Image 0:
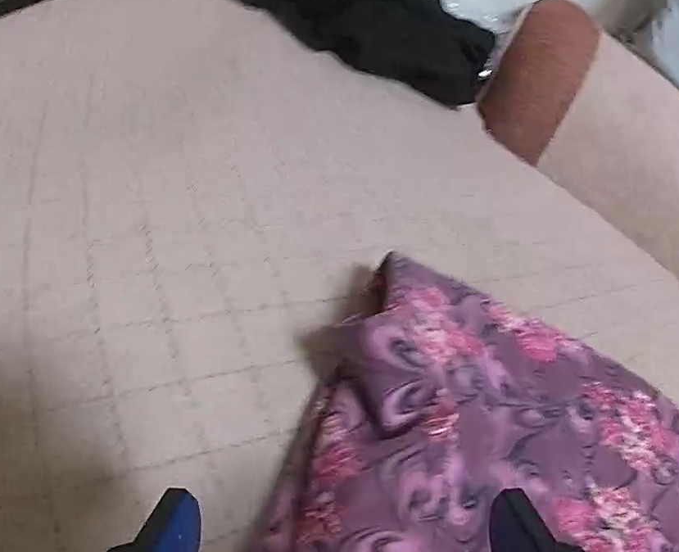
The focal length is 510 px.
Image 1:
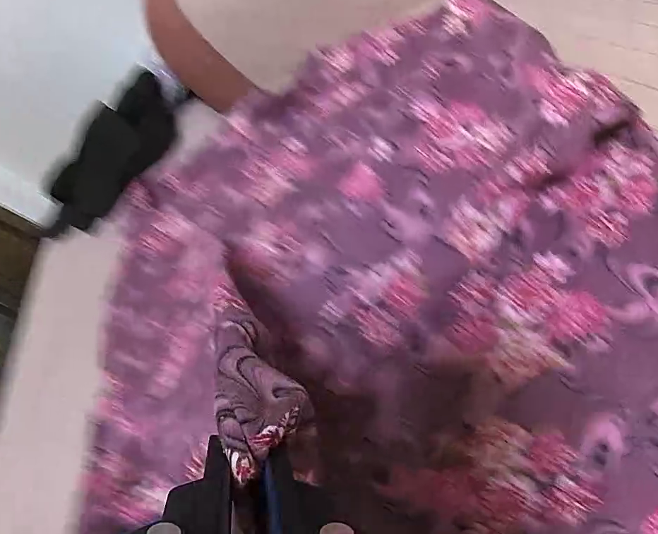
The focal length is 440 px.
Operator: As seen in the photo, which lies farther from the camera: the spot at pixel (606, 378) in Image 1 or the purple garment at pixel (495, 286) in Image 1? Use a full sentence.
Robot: Between the spot at pixel (606, 378) in Image 1 and the purple garment at pixel (495, 286) in Image 1, the object deeper in the scene is the purple garment at pixel (495, 286) in Image 1.
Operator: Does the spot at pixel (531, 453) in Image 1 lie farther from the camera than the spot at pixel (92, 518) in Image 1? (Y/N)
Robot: N
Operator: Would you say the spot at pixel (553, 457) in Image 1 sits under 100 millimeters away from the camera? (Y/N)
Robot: N
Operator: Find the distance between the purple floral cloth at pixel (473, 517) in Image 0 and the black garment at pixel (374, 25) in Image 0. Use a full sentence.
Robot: The purple floral cloth at pixel (473, 517) in Image 0 and the black garment at pixel (374, 25) in Image 0 sit about 525 millimeters from each other.
